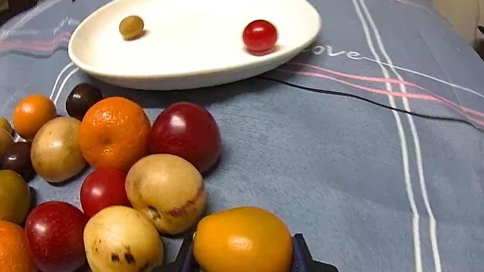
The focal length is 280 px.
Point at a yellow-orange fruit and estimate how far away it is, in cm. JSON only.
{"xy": [243, 248], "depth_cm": 9.7}
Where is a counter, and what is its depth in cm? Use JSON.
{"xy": [339, 158], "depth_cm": 16.8}
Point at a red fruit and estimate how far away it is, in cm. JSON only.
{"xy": [259, 36], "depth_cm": 21.6}
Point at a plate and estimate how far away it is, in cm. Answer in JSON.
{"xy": [142, 76], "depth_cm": 16.5}
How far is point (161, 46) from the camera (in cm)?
24.3
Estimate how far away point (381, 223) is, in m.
0.14
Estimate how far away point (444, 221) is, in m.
0.14
